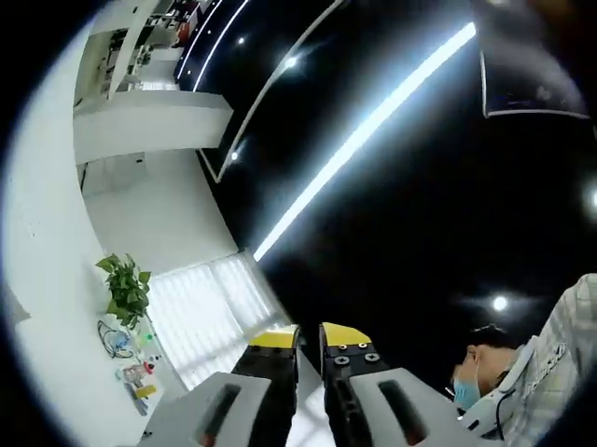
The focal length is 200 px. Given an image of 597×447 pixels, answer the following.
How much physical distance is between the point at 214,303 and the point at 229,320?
0.986ft

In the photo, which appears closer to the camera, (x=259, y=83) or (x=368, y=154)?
(x=368, y=154)

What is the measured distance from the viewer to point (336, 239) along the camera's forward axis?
218.8cm

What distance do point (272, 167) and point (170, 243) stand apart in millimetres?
1730

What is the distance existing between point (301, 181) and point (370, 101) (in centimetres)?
122.0

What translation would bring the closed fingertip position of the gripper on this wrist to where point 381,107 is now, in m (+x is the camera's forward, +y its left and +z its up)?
(1.059, -0.554, 1.023)

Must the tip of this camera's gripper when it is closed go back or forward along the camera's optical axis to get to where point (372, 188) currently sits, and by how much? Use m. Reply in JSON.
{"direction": "forward", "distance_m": 1.687}

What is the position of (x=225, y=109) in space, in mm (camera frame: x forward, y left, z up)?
(2175, 1163, 1786)

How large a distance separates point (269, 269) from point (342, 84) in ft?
8.908

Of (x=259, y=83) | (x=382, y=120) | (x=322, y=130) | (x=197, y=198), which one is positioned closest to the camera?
(x=382, y=120)

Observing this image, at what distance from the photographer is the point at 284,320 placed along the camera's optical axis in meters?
2.683

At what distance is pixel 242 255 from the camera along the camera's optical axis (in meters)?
2.852

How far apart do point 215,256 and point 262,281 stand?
31.34 inches

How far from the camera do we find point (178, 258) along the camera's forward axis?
216.2 centimetres

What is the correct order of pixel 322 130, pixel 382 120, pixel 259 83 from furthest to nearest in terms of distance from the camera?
pixel 259 83, pixel 322 130, pixel 382 120

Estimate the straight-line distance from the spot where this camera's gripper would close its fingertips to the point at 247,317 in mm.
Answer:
2607

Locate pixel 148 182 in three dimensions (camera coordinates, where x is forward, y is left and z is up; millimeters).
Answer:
(2267, 2503, 840)

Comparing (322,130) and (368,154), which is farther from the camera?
(322,130)

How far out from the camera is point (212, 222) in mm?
2802

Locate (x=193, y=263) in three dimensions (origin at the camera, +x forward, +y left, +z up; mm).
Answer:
(2280, 1512, -354)

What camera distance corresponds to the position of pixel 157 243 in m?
2.029

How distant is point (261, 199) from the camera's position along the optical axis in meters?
2.718

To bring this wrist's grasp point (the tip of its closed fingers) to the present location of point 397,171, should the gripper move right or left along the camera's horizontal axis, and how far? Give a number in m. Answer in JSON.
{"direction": "right", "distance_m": 0.835}

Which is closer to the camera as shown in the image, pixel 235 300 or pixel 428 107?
pixel 428 107

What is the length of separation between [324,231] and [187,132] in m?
2.310

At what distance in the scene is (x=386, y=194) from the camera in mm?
1747

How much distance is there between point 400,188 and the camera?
165.2 centimetres
